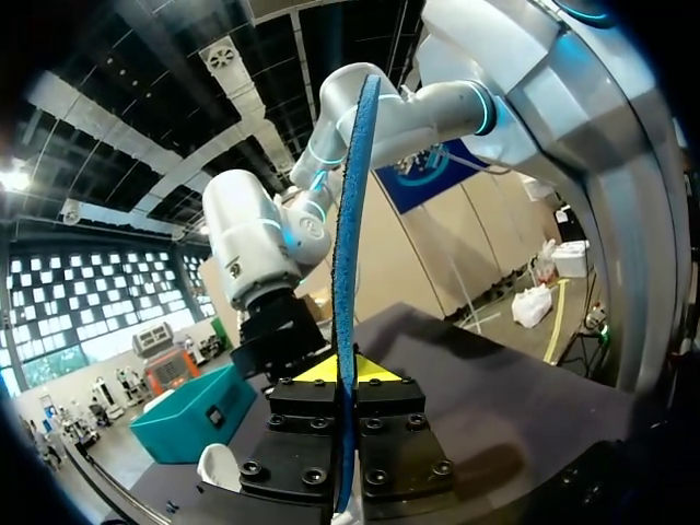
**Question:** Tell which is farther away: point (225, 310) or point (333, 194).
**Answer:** point (225, 310)

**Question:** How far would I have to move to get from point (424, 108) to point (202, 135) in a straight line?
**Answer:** about 5.90 m

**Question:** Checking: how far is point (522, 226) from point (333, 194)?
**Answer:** about 2.48 m

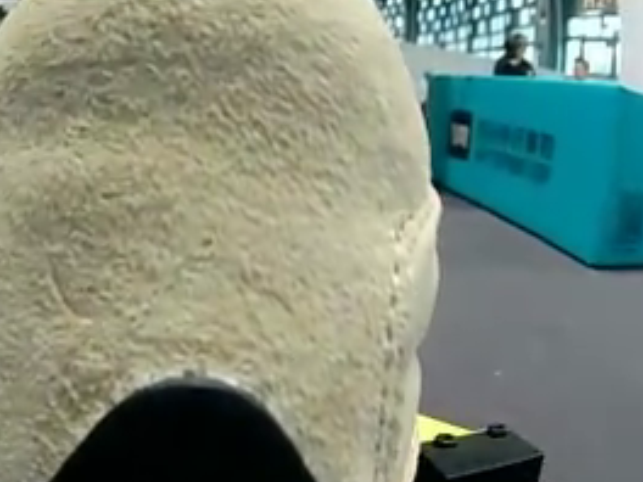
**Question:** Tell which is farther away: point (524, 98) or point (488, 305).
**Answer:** point (524, 98)

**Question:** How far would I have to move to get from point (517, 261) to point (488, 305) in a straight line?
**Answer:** about 0.10 m

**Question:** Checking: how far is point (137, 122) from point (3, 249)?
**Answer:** about 0.02 m

